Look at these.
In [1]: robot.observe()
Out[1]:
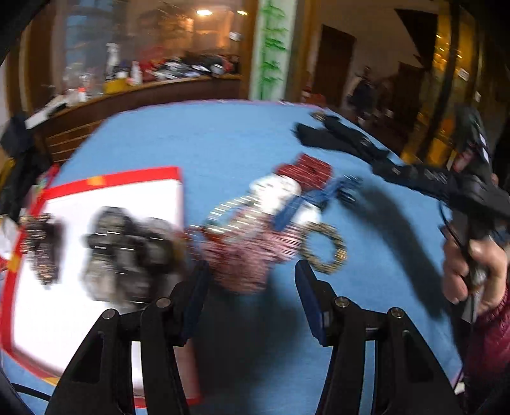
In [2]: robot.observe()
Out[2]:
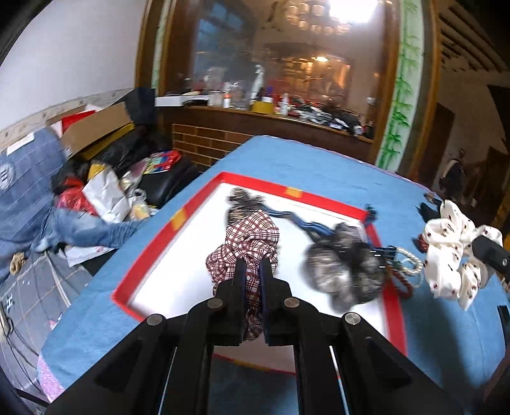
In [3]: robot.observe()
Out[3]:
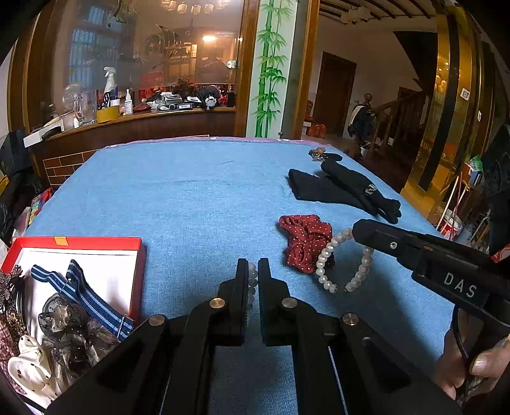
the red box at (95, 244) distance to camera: 18.3 centimeters.
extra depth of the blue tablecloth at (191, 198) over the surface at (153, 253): 10.1 centimeters.
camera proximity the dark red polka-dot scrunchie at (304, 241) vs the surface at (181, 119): The dark red polka-dot scrunchie at (304, 241).
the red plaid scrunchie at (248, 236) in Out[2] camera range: 13.3 centimeters.
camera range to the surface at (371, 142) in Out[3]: 248.9 centimeters.
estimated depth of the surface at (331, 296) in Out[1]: 8.0 centimeters.
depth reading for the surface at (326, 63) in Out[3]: 324.3 centimeters.
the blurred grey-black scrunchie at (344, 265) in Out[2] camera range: 18.4 centimeters.
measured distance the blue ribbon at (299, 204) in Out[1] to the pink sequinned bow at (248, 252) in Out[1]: 7.8 centimeters.
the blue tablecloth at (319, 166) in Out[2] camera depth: 52.2 centimeters.
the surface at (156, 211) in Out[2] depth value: 81.0 centimeters.
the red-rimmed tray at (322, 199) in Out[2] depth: 31.1 centimeters.
